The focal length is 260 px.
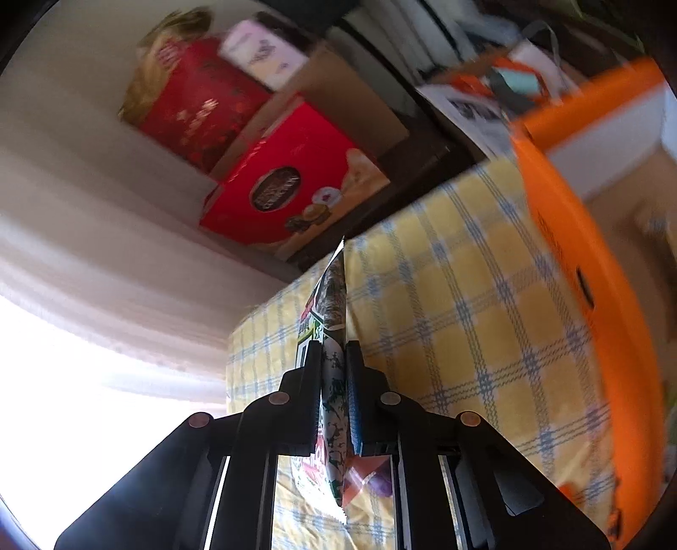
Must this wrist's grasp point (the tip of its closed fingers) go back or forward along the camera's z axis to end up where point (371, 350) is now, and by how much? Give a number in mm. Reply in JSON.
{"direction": "forward", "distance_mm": 54}

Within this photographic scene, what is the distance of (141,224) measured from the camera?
0.323 meters

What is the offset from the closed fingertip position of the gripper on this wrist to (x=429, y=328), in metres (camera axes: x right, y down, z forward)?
(0.062, -0.006, 0.029)

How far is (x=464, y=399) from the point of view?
0.126 m

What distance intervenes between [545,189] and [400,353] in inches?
5.23

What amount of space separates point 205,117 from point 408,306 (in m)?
0.497

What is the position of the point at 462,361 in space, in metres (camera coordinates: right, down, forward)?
(0.077, 0.048, 0.136)

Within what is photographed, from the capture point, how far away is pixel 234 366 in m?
0.317

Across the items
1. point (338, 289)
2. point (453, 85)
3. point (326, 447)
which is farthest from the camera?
point (453, 85)

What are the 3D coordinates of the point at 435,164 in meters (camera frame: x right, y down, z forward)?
(0.192, -0.217, 0.423)

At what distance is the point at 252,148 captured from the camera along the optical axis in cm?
39.3

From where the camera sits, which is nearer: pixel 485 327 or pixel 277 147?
pixel 485 327

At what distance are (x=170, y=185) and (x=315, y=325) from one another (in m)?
0.519

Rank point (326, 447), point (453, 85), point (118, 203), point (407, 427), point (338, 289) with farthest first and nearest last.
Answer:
point (453, 85) → point (118, 203) → point (338, 289) → point (326, 447) → point (407, 427)

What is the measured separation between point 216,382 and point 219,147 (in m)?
0.448

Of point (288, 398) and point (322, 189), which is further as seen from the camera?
point (322, 189)

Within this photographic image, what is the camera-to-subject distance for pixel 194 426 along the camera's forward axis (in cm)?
6.3

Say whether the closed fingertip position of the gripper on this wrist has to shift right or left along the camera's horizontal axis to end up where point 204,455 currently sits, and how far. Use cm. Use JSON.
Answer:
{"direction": "left", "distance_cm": 3.7}

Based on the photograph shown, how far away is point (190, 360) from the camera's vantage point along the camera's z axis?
0.315m

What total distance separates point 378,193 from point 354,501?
493 mm

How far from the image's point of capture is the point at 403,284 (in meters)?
0.182

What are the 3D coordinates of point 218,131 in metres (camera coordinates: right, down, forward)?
(-0.225, -0.298, 0.421)

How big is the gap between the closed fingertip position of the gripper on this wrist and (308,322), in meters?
0.023

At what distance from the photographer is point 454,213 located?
0.553 ft

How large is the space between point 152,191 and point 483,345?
567 millimetres

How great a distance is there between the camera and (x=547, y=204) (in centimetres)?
7.9

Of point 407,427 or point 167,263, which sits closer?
point 407,427
